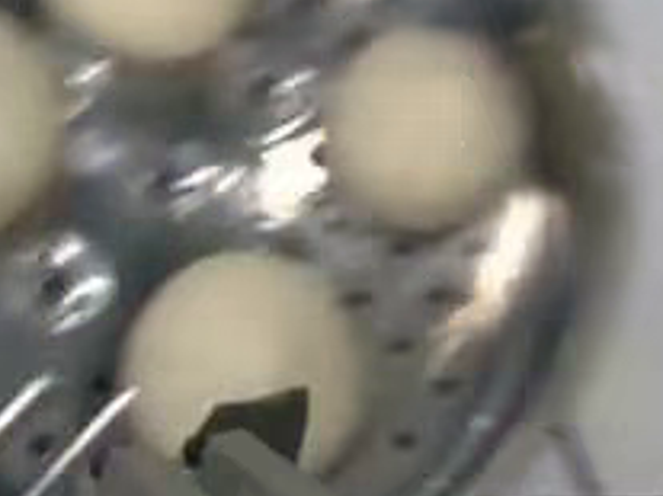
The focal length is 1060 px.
Input: Distance between the point at (x=350, y=49) and the point at (x=369, y=452) please
(in centimetres) Return JSON.
Output: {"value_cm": 15.1}
Input: Looking at this photo, what's the depth of the point at (x=350, y=49)? (in centimetres) Return JSON.
Output: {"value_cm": 40.7}
Input: Estimate how far from the lens the point at (x=369, y=452) is. (in centimetres) Return JSON.
Output: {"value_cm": 37.3}
Input: Tell me how far it is between the point at (x=68, y=110) and the point at (x=437, y=222). (in centimetres) Return JSON.
Output: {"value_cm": 13.6}
Input: the depth at the point at (x=456, y=209)? (in centimetres) Return JSON.
Output: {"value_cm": 37.8}
Input: depth of the point at (x=427, y=328)
(in centimetres) Return JSON.
Output: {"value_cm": 38.9}
Input: What is the Euclidean distance between the point at (x=456, y=209) and the point at (x=385, y=33)? (in centimetres) Return JSON.
Output: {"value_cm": 7.4}
